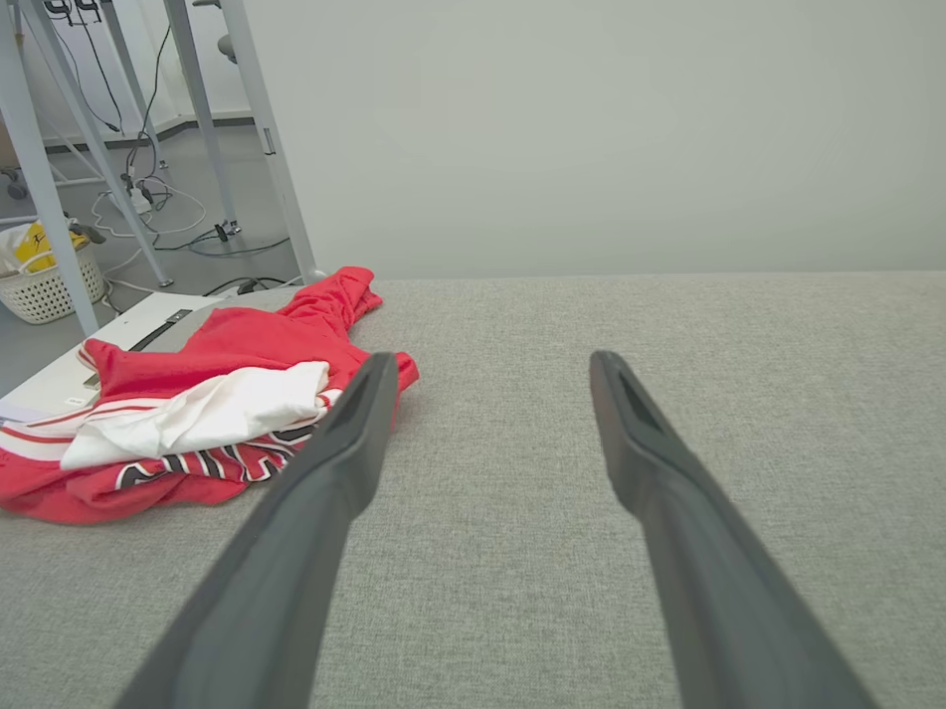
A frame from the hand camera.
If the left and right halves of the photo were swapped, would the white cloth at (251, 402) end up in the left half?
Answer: No
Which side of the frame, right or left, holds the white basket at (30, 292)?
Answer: Left
